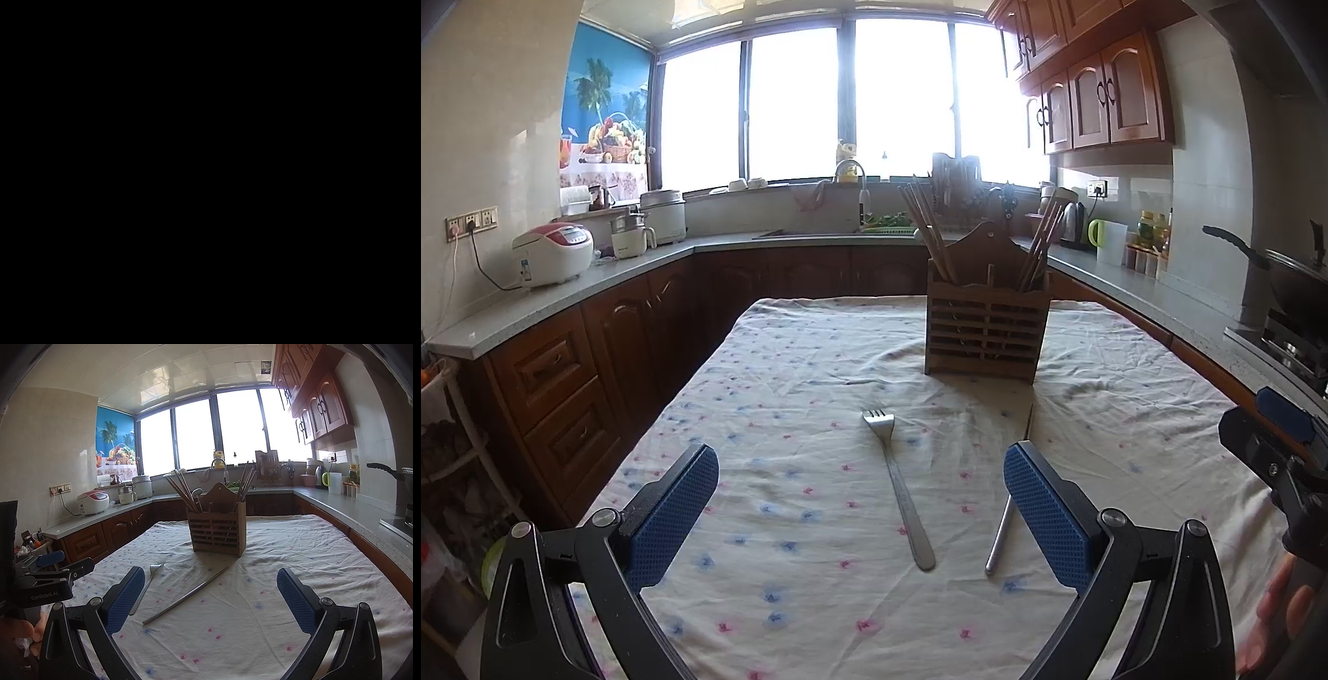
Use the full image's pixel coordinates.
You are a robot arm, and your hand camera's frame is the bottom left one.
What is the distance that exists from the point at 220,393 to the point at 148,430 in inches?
51.67

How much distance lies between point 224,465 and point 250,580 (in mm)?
1682

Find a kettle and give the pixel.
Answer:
[320,476]

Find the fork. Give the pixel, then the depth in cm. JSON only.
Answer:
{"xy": [154, 568], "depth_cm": 35.5}

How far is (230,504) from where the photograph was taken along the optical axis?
434 mm

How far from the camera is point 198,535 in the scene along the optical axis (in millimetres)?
438

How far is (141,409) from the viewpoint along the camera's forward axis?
2.048 metres

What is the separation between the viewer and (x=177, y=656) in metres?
0.147

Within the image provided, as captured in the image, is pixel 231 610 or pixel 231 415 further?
pixel 231 415

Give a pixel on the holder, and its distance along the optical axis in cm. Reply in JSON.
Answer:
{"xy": [216, 530], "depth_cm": 40.8}

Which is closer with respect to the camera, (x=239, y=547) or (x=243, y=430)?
(x=239, y=547)

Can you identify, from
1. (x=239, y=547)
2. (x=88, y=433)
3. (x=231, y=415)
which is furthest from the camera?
(x=231, y=415)

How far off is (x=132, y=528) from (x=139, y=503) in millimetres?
321

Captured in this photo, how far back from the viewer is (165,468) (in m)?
2.340

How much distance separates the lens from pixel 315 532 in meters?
0.464

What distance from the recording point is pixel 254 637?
0.168 meters

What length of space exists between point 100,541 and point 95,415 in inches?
62.32

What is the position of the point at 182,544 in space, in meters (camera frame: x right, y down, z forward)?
(-0.089, 0.076, 0.512)

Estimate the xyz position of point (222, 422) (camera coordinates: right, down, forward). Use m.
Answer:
(0.176, -1.387, 1.935)

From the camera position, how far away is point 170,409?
2.023 meters
